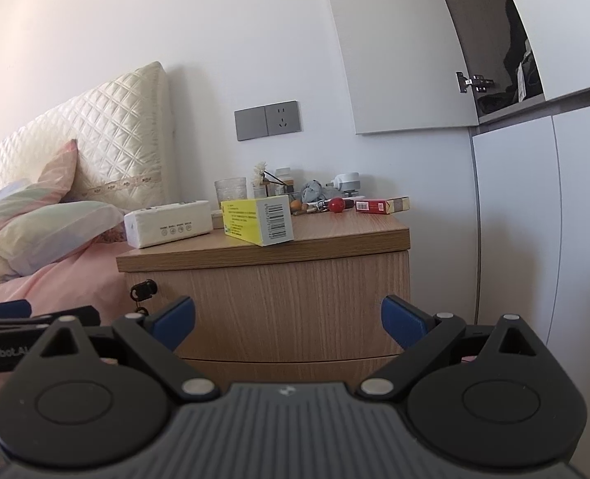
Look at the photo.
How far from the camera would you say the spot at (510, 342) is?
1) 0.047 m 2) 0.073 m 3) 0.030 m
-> 2
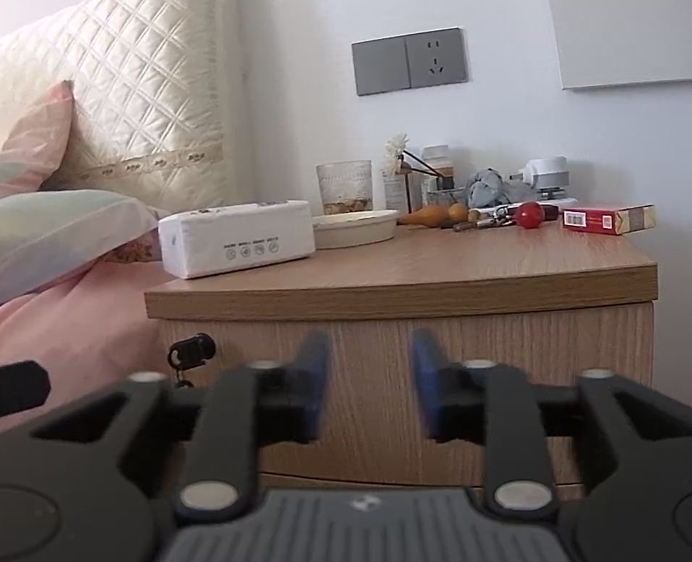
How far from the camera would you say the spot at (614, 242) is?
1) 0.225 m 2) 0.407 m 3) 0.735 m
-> 2
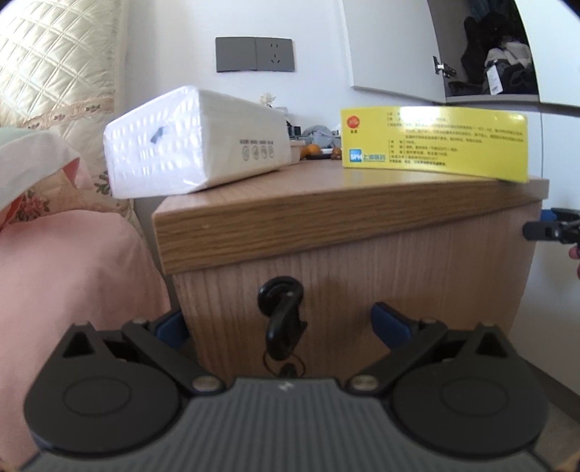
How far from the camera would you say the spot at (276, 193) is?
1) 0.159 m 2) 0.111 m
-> 2
